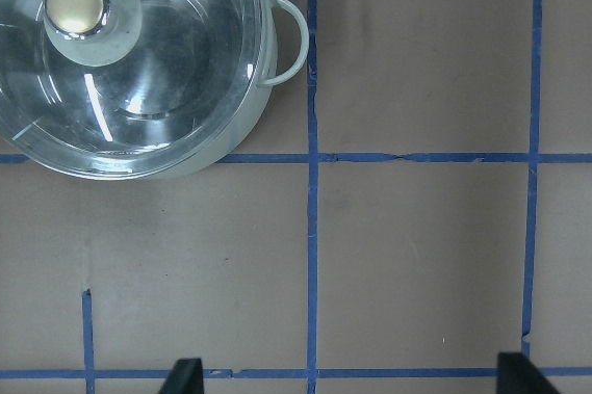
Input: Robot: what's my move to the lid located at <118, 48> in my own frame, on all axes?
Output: Left: 14.6 cm, up: 13.6 cm, forward: 18.9 cm.
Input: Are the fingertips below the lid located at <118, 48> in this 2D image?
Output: Yes.
